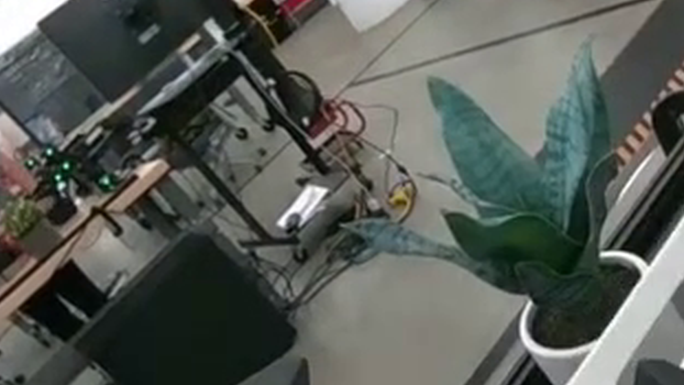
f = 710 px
For my depth test, please say which of the spot at pixel <280, 320> and the spot at pixel <179, 29> is the farther object. Use a full sentence. For the spot at pixel <280, 320> versus the spot at pixel <179, 29>, the deeper object is the spot at pixel <179, 29>.
Along the viewing direction, how far away is the spot at pixel <449, 293>? Use a full sentence. The spot at pixel <449, 293> has a depth from the camera of 2.3 m.
Tell me the distance from the viewpoint to the spot at pixel <168, 31>. Use a full sentence. The spot at pixel <168, 31> has a depth from the camera of 3.2 m.
How far is the spot at pixel <104, 49> from where the picture was taken? Use a full sentence. The spot at pixel <104, 49> sits 3.1 m from the camera.
